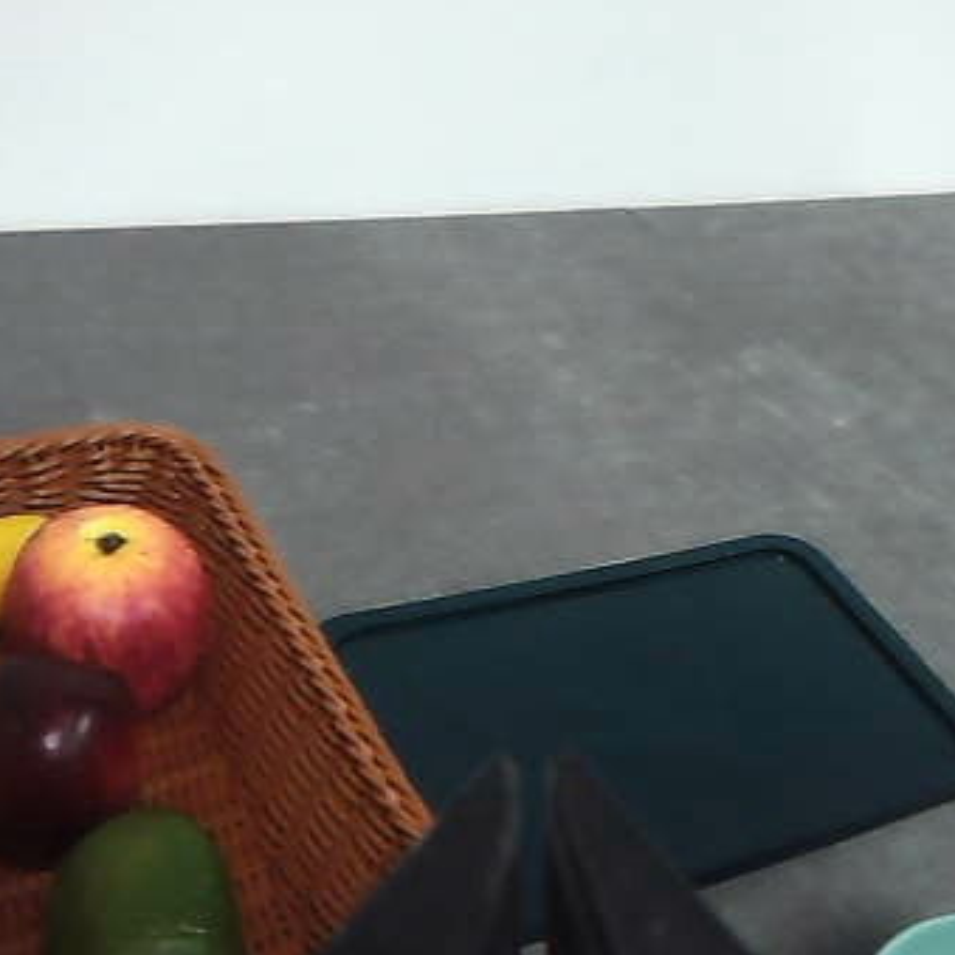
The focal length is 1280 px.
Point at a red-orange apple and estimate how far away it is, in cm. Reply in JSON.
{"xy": [111, 604], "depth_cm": 43.1}
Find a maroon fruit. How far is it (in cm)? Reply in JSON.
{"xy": [29, 756], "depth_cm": 38.9}
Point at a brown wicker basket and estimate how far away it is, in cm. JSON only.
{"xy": [302, 725], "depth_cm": 43.5}
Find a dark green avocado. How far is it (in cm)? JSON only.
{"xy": [145, 947], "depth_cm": 34.8}
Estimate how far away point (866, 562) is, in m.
0.657
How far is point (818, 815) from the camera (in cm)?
51.0
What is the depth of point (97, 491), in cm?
51.9
